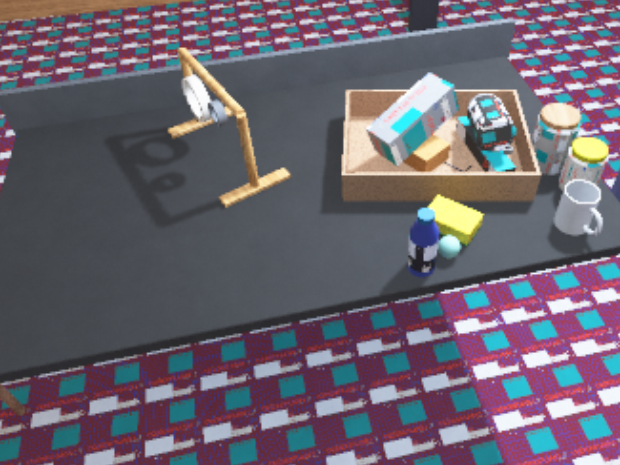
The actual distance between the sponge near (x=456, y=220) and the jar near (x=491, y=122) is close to 0.221 m.
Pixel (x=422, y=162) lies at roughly 1.212 m from the camera.
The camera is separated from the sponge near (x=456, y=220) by 1.095 m.
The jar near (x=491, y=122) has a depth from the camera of 1.136 m.
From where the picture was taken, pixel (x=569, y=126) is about 1.109 m away.
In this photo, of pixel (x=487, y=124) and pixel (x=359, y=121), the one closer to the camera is pixel (x=487, y=124).
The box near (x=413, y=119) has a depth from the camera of 1.162 m.
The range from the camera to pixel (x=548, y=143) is 1.148 m.
